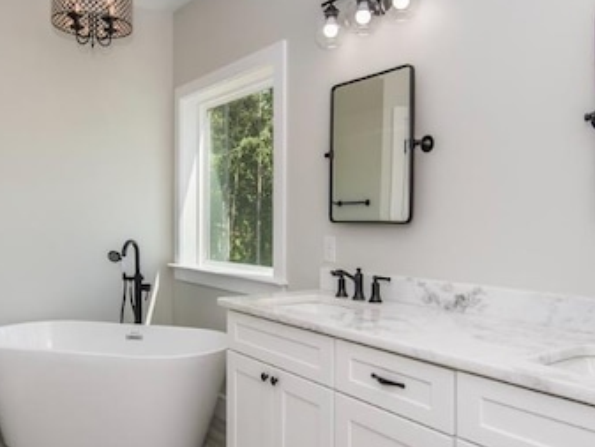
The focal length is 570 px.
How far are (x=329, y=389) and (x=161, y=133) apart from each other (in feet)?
8.76

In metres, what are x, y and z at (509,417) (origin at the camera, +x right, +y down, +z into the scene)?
(0.48, 0.44, 1.36)

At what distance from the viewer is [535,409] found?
1.31 meters

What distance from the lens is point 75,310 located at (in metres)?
3.66

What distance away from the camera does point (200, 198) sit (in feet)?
13.1

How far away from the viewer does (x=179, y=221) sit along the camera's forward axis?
3964mm

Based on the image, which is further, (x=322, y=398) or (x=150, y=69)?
(x=150, y=69)

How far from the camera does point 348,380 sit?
181cm

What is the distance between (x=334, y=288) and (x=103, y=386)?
4.02ft

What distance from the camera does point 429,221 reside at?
2191 millimetres

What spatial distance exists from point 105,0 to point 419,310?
2.19 metres

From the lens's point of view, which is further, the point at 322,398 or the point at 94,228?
the point at 94,228

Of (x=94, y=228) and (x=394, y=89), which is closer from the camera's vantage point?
(x=394, y=89)

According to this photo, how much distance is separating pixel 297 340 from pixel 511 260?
2.50 ft

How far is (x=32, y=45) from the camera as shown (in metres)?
3.45

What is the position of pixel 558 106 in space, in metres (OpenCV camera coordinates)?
(0.79, -0.36, 1.78)

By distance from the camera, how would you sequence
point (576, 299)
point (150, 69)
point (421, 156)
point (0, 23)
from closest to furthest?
point (576, 299), point (421, 156), point (0, 23), point (150, 69)

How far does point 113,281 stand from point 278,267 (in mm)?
1439

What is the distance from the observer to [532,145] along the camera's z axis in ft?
6.09

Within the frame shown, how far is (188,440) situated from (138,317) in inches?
39.3

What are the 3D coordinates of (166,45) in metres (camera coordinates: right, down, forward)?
(-0.96, -1.30, 4.04)

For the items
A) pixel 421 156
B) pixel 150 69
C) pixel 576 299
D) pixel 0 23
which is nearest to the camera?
pixel 576 299

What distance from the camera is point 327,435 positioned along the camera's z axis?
1878 millimetres
